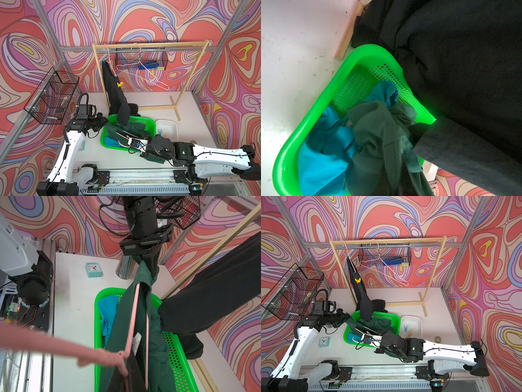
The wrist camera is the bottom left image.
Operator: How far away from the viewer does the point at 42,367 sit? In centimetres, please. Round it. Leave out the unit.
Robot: 27
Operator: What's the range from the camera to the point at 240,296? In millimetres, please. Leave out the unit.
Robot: 185
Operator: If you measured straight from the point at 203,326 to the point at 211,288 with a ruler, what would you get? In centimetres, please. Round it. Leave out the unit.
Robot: 9
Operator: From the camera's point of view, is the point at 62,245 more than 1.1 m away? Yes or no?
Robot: no
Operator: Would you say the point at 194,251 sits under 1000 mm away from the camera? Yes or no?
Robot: yes
